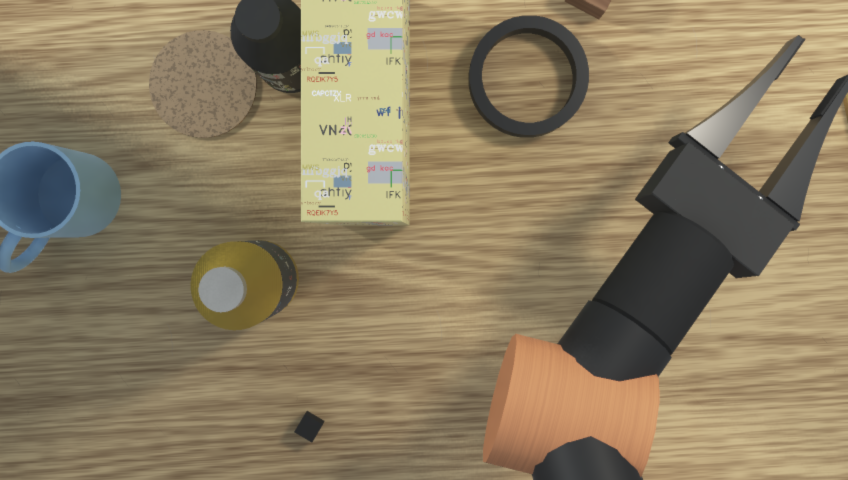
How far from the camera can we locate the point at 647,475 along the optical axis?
0.881 metres

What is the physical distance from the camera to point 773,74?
2.399 ft

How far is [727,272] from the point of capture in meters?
0.709

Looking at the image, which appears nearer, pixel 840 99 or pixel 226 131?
pixel 840 99

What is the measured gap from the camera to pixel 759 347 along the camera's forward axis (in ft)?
2.889

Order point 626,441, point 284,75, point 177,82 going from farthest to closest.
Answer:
point 177,82 → point 284,75 → point 626,441

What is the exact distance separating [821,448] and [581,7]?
41.4 cm

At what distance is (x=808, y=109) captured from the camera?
0.879 meters

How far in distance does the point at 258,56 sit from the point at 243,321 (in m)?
0.186

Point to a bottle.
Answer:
(270, 41)

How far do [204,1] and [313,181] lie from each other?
0.353 m

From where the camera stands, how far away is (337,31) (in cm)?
58.9

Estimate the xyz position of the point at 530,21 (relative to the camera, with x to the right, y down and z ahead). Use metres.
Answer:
(0.085, -0.175, 0.855)

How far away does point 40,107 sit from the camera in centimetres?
87.9

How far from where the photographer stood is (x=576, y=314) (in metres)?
0.880

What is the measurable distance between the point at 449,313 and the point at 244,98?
24.4cm

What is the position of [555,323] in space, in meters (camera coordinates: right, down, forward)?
(0.109, 0.069, 0.880)

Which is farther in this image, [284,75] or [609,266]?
[609,266]
